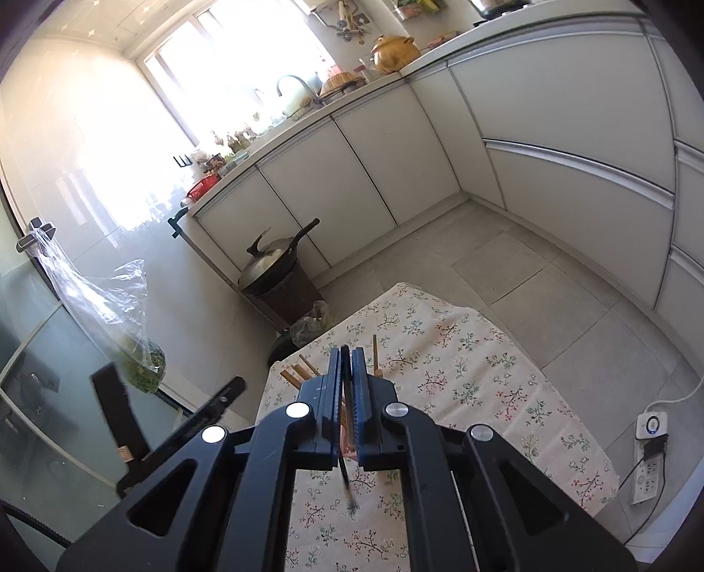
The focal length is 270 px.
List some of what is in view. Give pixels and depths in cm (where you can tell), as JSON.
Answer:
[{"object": "power strip", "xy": [649, 461]}, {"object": "dark chopstick", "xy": [346, 477], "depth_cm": 39.1}]

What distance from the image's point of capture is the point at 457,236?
3.862ft

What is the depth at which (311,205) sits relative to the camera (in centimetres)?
122.5

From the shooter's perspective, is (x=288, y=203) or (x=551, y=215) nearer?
(x=551, y=215)

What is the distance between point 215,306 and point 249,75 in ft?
4.944

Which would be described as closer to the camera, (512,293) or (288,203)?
(512,293)

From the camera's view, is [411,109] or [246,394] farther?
[411,109]

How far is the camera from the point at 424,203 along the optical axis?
51.35 inches

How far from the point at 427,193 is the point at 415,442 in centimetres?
138.5

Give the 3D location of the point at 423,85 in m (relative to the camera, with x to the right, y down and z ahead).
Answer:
(0.320, -0.868, 0.868)

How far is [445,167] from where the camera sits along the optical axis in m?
1.209

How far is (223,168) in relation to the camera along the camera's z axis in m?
1.483

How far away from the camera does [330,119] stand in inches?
40.34

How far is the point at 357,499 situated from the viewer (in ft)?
1.145

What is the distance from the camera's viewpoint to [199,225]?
1175 millimetres

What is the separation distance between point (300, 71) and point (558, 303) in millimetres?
1837

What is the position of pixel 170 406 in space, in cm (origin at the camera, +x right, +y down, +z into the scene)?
(-40.1, 26.2, 47.7)

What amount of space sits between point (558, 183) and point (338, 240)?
102.6 cm
